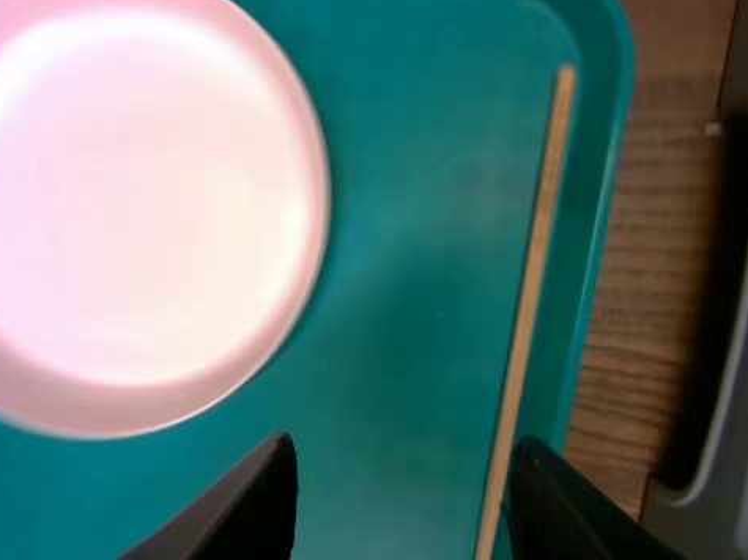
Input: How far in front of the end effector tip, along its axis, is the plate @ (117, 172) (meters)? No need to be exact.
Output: approximately 0.14 meters
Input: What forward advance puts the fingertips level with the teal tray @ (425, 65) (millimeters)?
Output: approximately 155 millimeters
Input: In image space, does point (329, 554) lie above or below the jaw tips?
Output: below
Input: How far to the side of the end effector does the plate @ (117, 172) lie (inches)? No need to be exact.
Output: left 5 inches
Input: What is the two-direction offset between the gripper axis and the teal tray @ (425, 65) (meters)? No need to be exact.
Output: right 0.01 meters, up 0.06 meters
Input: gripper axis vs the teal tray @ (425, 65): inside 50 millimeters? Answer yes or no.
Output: no
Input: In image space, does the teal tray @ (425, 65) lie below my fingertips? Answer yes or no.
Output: no
